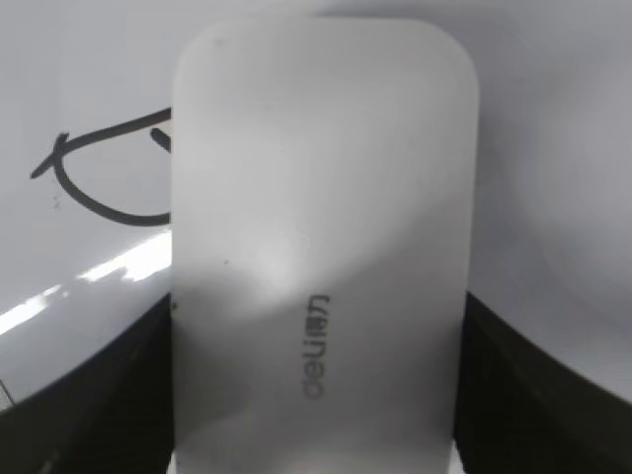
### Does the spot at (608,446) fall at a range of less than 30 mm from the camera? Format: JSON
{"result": false}

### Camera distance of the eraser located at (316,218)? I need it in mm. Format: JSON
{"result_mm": 98}

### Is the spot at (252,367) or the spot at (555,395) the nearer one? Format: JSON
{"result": "spot at (555,395)"}

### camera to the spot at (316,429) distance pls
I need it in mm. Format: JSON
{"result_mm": 102}

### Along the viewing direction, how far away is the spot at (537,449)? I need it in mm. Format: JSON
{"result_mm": 71}

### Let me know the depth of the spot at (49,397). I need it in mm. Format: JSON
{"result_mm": 74}

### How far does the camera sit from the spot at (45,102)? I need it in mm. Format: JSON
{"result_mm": 126}

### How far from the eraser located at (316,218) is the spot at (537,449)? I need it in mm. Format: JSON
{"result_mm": 54}

